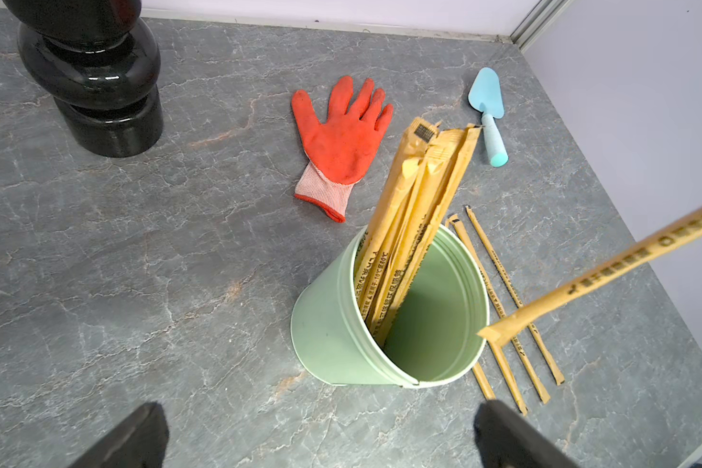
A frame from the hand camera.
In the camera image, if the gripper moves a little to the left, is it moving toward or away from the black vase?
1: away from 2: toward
2
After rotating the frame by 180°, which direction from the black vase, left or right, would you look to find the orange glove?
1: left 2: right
1
